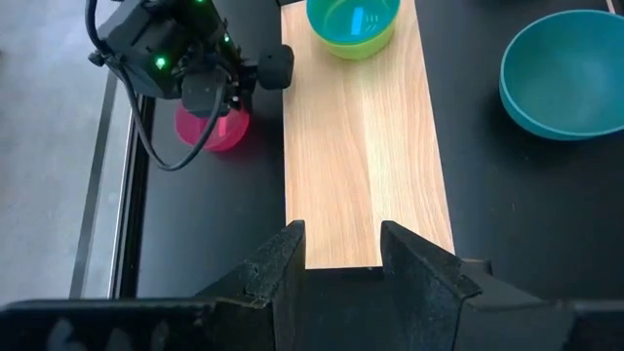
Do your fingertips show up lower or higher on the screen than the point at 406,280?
The fingertips are higher in the image.
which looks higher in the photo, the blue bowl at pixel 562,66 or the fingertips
The blue bowl at pixel 562,66 is higher in the photo.
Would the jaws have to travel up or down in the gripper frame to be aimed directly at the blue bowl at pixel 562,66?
Move the gripper up.
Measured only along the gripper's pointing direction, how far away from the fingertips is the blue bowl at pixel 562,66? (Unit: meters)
Roughly 0.326 m.
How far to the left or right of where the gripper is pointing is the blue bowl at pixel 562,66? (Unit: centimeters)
Estimate: 30.2 cm right.
